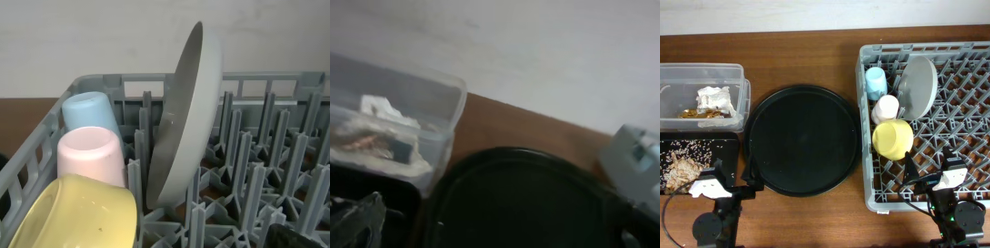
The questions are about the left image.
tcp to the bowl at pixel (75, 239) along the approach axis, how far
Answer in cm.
Approx. 5.1 centimetres.
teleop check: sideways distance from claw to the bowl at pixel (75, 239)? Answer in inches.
Left 1.0 inches.
